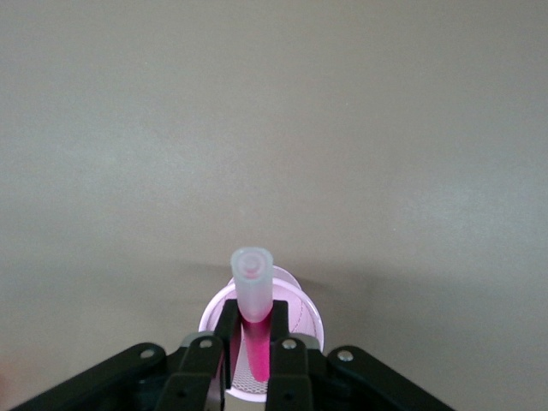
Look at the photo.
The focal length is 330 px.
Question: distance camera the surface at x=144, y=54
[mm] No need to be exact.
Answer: 338 mm

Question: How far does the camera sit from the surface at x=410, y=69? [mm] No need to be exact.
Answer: 344 mm

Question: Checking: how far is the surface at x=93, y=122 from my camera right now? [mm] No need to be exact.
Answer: 335 mm

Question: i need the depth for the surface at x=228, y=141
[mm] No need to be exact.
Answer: 337 mm

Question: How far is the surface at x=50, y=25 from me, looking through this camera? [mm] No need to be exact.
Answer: 337 mm

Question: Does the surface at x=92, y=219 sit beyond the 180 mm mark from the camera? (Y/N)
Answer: Y

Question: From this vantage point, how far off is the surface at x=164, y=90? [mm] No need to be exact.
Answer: 337 mm

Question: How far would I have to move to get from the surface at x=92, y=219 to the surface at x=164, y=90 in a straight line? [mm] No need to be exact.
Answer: 150 mm

